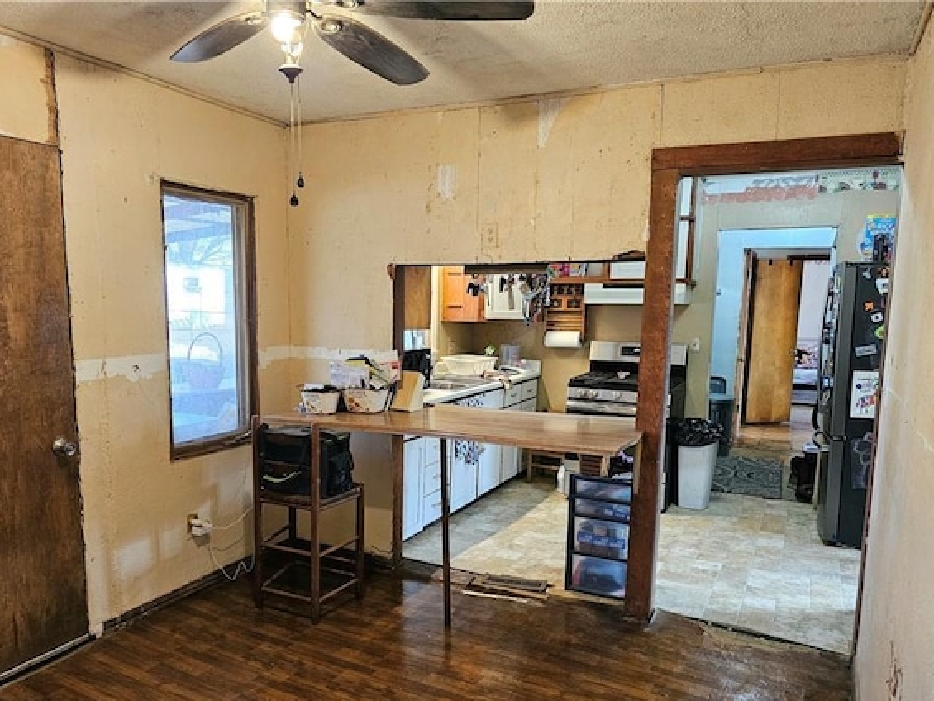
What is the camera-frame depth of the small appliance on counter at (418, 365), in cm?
402.7
